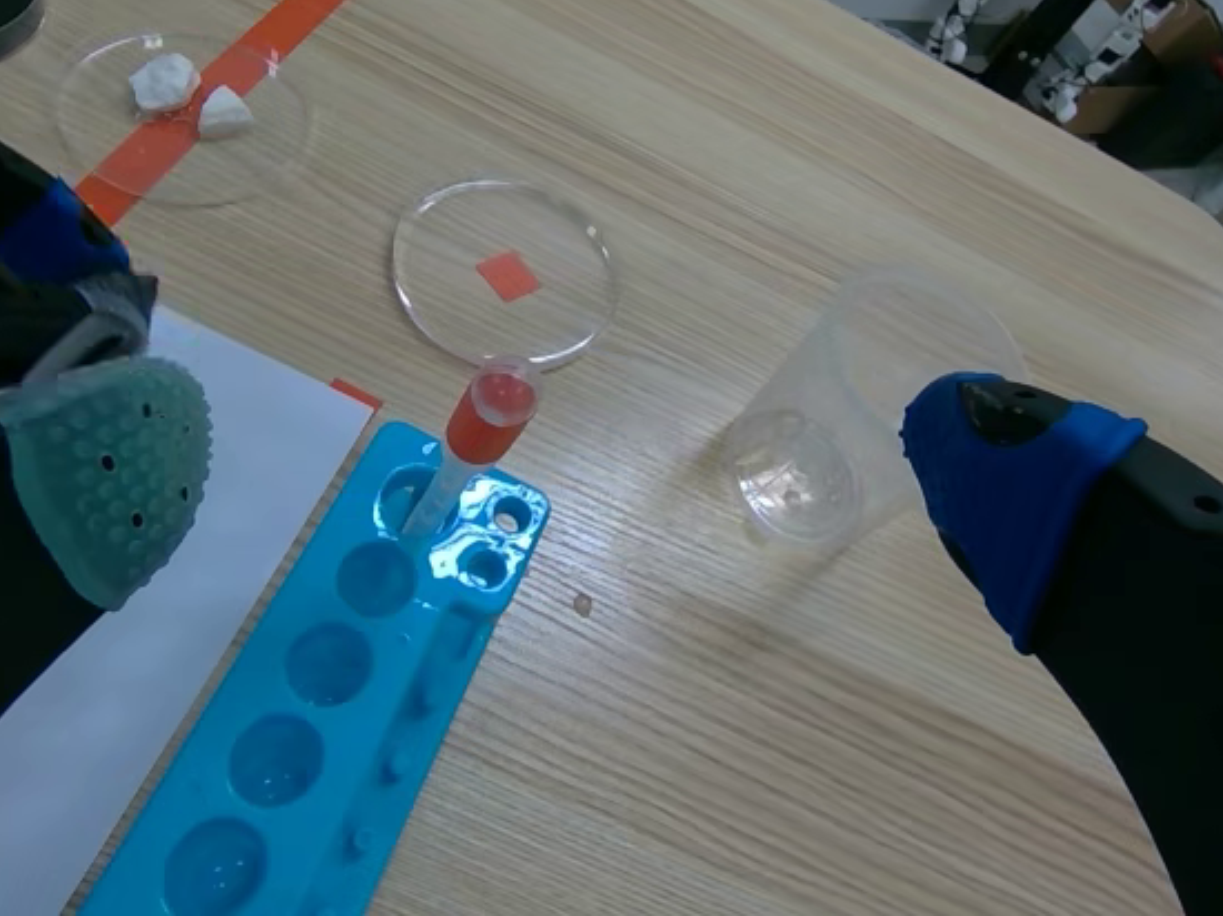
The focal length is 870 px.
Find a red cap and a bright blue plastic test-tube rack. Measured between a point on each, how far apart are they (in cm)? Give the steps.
Red cap: at (490, 421), depth ≈ 14.9 cm
Bright blue plastic test-tube rack: at (327, 728), depth ≈ 19.1 cm
Difference across the image ≈ 8.2 cm
Depth difference = 19.1 − 14.9 = 4.2 cm
Distance = √(difference across the image² + depth difference²) = √(8.2² + 4.2²) = 9.2 cm
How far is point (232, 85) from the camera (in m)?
0.357
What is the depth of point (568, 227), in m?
0.378
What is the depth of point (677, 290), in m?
0.383
